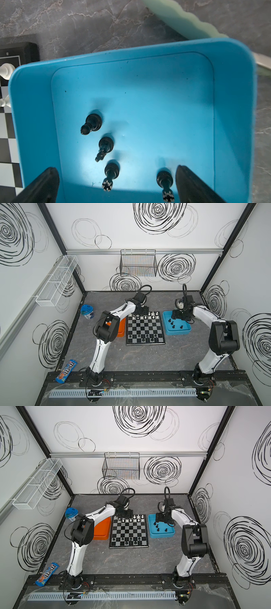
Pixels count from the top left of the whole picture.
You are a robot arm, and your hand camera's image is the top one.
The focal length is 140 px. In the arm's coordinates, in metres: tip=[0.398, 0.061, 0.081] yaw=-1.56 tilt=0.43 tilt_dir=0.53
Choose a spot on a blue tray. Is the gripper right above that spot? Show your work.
Blue tray: at (26, 100)
Spot straight below the gripper: (127, 135)
Offset right in the image ~ -0.093 m
Offset up in the image ~ 0.042 m
Image right, in the arm's axes = (cos(yaw), sin(yaw)) = (cos(-1.56), sin(-1.56)) = (0.011, -1.000)
Image up, in the arm's axes = (-sin(yaw), cos(yaw)) = (1.000, 0.011)
Move = offset right * image right + offset up * image up = -0.093 * (0.011, -1.000) + 0.042 * (1.000, 0.011) = (0.041, 0.093) m
Target = tip + move = (0.398, 0.061) + (0.041, 0.093) = (0.439, 0.154) m
Distance to move = sqrt(0.041**2 + 0.093**2) = 0.102 m
Lined up (within 0.02 m)? 0.102 >= 0.02, so no
